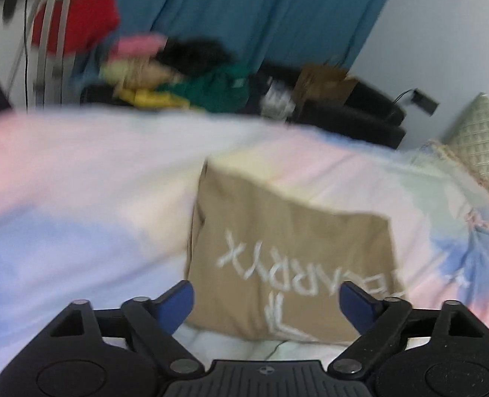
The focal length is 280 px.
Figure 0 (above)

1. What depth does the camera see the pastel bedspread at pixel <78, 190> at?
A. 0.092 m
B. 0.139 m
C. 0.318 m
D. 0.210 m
C
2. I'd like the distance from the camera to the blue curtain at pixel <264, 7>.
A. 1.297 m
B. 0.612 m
A
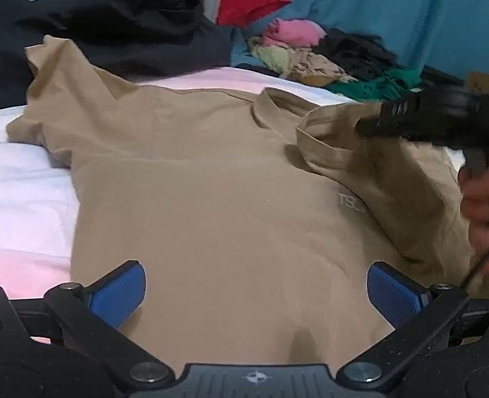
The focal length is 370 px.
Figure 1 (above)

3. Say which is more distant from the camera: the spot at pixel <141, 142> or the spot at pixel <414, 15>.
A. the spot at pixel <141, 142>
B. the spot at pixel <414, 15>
B
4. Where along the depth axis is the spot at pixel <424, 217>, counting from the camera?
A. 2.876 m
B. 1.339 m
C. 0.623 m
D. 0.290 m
D
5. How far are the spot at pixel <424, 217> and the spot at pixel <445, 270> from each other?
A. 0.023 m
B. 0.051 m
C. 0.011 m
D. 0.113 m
B
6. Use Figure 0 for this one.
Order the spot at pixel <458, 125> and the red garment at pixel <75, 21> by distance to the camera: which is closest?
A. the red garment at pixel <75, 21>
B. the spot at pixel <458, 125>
A
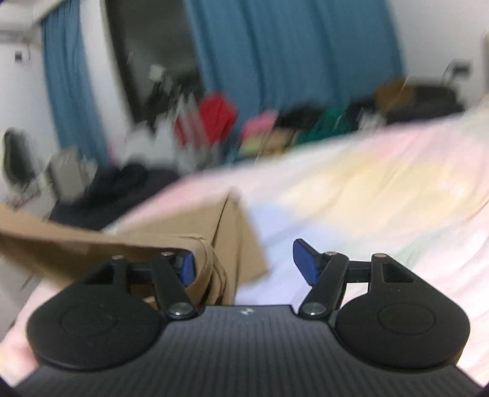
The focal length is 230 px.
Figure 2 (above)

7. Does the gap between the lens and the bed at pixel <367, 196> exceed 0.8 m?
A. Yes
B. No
B
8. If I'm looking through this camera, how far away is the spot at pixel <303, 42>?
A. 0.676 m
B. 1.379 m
B
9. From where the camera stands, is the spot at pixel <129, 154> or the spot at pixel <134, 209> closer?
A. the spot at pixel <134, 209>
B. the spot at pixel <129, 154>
A
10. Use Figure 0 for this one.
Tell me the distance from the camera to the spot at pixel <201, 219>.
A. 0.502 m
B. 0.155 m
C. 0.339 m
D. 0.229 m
C
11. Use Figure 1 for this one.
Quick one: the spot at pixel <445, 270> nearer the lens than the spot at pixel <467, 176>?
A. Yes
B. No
B
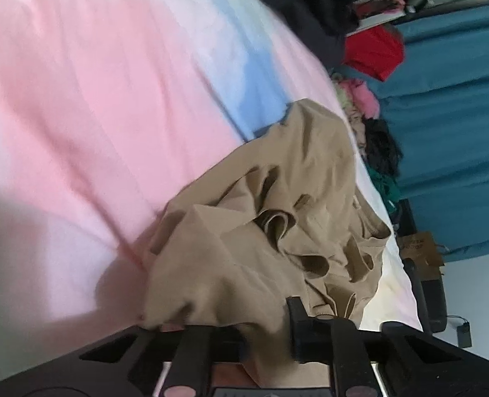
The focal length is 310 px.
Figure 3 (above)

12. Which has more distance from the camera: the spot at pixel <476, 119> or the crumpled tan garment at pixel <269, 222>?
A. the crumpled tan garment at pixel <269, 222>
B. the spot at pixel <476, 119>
B
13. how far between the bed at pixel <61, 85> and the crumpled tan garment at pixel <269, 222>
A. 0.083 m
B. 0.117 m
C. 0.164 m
C
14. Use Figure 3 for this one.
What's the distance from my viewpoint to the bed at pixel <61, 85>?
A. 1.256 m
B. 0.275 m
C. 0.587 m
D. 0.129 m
D
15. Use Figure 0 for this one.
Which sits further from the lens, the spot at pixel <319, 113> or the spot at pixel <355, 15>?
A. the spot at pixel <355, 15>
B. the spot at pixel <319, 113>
A
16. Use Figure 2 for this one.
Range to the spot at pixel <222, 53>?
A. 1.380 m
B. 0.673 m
A
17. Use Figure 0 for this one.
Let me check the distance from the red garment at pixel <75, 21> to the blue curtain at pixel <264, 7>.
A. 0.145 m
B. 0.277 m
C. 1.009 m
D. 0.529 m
C
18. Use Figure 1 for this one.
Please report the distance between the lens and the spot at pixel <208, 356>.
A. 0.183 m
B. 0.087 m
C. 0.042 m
A
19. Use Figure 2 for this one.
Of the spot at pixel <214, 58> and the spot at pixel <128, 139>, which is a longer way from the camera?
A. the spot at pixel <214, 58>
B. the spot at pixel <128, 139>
B
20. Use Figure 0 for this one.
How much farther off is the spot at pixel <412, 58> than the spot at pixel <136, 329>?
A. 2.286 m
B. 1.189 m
B
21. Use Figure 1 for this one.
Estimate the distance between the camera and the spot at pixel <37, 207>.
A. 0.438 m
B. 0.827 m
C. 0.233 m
C
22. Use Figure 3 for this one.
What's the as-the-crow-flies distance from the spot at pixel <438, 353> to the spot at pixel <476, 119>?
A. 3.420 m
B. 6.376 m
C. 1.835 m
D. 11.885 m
C
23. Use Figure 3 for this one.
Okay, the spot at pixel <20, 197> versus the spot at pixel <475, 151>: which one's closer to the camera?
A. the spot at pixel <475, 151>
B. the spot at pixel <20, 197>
B
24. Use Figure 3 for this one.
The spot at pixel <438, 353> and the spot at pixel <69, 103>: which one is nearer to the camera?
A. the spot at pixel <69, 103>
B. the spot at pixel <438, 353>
B
